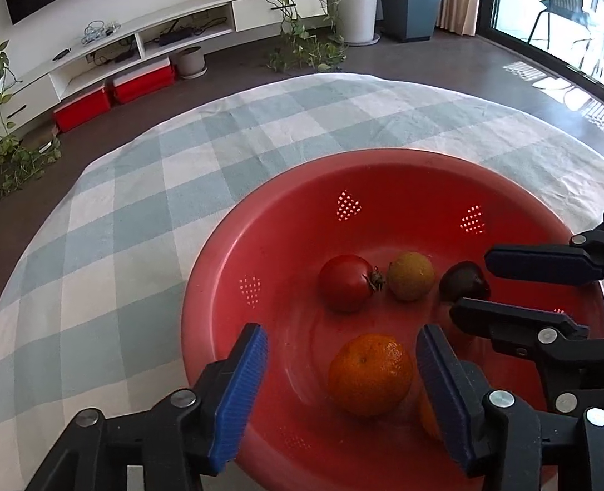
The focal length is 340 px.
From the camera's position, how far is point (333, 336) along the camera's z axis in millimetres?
191

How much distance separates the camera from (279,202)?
0.641 ft

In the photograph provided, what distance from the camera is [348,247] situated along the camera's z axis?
8.48 inches

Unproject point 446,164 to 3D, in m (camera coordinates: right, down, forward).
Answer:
(0.090, -0.051, 0.198)

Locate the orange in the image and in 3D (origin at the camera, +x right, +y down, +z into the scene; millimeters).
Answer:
(371, 375), at (30, 59, 145)

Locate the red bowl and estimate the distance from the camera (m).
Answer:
(263, 244), 0.190 m

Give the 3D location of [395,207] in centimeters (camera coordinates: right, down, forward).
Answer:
(5.9, -2.4, 21.0)

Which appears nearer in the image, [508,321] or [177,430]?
[177,430]

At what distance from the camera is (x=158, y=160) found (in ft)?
1.117

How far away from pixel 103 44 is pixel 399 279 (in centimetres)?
181.4

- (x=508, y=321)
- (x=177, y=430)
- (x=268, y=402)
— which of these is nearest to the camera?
(x=177, y=430)

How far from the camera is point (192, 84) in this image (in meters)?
1.651

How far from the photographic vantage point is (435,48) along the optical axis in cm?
179.7

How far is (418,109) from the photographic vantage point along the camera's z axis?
14.29 inches

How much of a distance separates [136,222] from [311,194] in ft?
0.567

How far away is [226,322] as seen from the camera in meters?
0.156

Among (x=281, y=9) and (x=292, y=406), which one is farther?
(x=281, y=9)

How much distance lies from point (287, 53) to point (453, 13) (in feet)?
4.357

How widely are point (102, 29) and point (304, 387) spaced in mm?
2032
